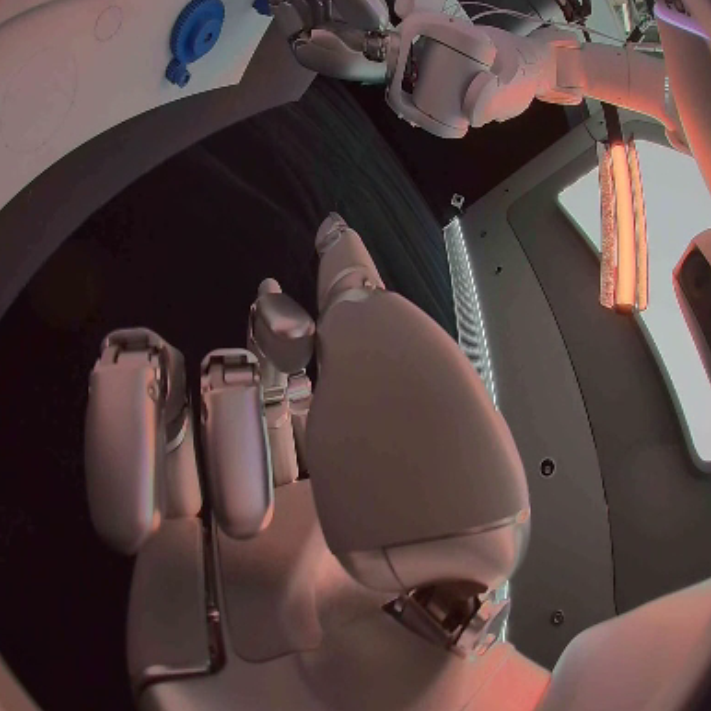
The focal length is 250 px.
Which is nearer in depth, the spot at pixel (501, 151) or the spot at pixel (129, 161)?
spot at pixel (129, 161)
Find the depth of the spot at pixel (157, 93). (in metres) Digits only.
0.13
Tell me the distance between the camera and the spot at pixel (500, 168). (in metres) Digits only.
2.25
